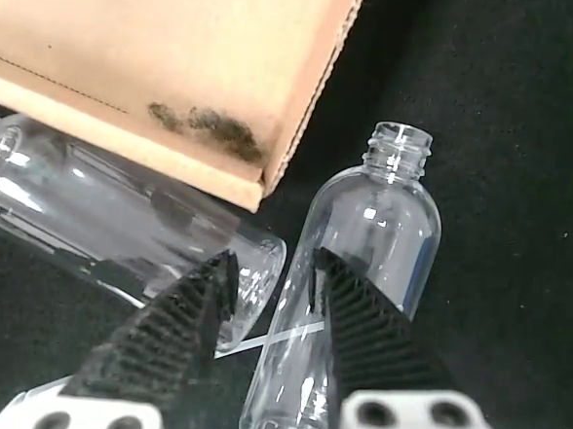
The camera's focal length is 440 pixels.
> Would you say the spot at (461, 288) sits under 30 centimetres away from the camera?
Yes
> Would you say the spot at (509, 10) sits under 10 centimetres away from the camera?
No
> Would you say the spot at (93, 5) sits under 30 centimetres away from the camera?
Yes
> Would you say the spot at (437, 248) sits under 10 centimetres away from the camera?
No
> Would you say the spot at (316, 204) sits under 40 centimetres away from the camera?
Yes
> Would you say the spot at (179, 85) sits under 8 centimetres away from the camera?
No
